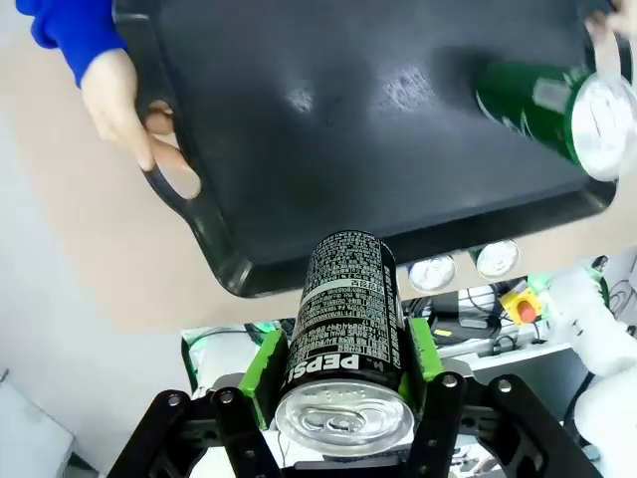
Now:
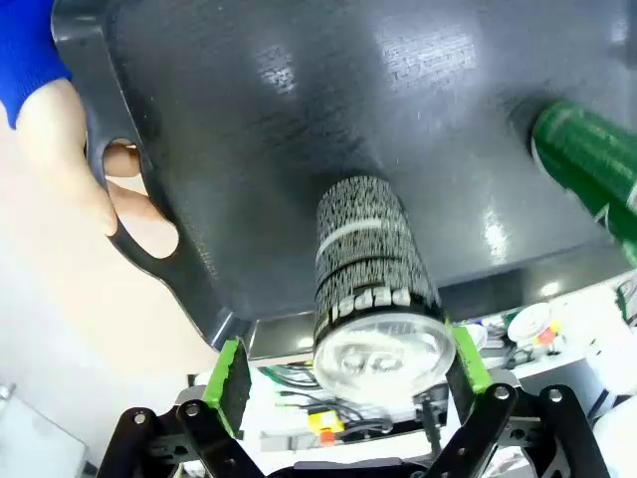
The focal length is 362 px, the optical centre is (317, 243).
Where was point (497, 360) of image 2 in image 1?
[482, 344]
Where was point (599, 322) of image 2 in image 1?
[581, 305]
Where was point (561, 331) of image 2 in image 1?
[544, 314]
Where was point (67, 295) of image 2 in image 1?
[76, 244]
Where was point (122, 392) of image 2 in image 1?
[114, 381]
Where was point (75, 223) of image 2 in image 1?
[95, 171]
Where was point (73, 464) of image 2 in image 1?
[58, 455]
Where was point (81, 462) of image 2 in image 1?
[66, 453]
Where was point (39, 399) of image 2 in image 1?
[29, 385]
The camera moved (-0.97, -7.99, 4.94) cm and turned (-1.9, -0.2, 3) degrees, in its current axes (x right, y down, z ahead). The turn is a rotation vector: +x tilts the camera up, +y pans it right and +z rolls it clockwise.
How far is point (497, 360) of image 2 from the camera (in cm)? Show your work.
In image 1: (482, 344)
Lens distortion: too large to triangulate
Depth by eye ≈ 77.6 cm
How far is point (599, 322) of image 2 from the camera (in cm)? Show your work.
In image 1: (581, 305)
Lens distortion: too large to triangulate
Depth by eye ≈ 56.4 cm
